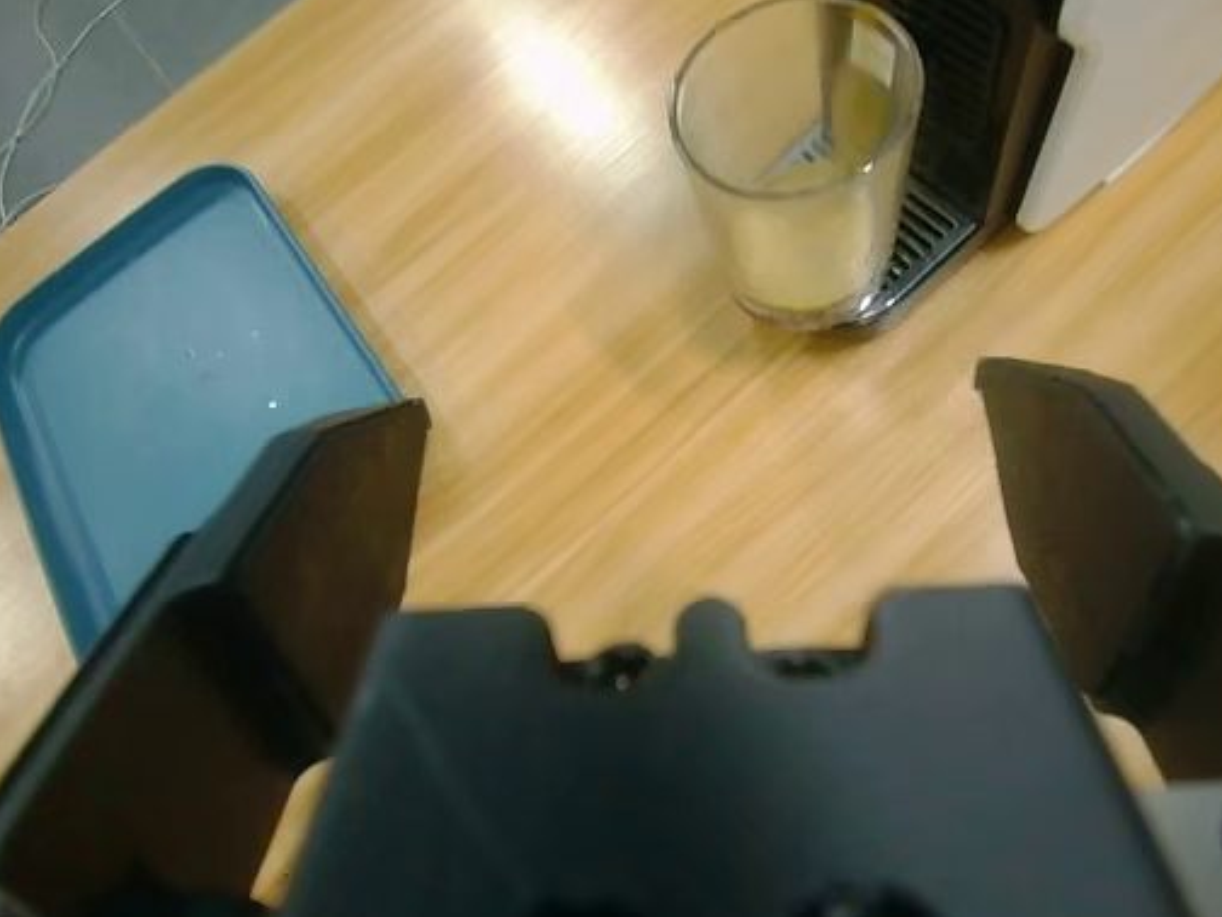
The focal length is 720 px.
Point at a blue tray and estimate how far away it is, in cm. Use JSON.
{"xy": [187, 335], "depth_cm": 35.0}
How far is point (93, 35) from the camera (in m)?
1.729
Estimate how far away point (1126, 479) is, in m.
0.082
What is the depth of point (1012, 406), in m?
0.111
